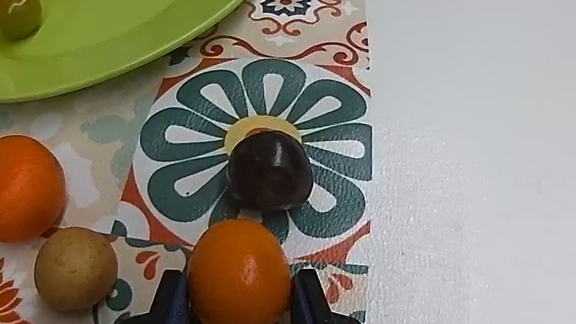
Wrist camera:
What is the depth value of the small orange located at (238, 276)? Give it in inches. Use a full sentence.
The range from the camera to the small orange located at (238, 276) is 4.3 inches.
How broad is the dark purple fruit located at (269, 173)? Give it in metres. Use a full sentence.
Edge to edge, the dark purple fruit located at (269, 173) spans 0.028 metres.
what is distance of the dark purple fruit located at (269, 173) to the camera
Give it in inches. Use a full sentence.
Relative to the camera, the dark purple fruit located at (269, 173) sits at a depth of 5.3 inches.
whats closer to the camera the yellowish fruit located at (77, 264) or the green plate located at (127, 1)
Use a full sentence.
Of the yellowish fruit located at (77, 264) and the green plate located at (127, 1), nearest the camera position is the yellowish fruit.
